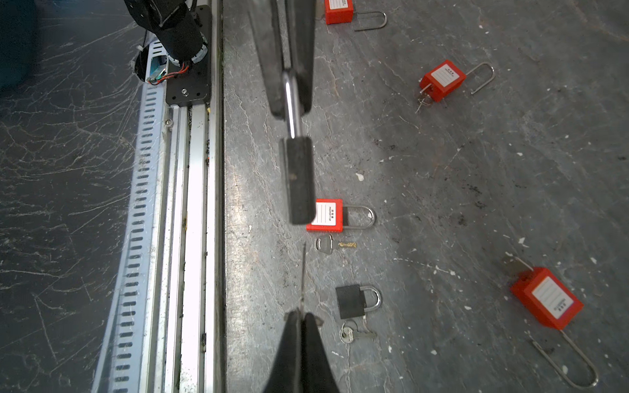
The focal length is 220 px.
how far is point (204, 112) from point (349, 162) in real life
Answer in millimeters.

Around 242 millimeters, point to point.

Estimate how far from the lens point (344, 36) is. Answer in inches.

Estimated at 14.9 inches.

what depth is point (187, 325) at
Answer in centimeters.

It's roughly 27.2 centimeters from the lens.

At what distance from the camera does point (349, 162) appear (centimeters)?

The depth is 31.4 centimeters.

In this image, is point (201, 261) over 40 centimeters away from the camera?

no

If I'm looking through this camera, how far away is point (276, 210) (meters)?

Around 0.303 meters.

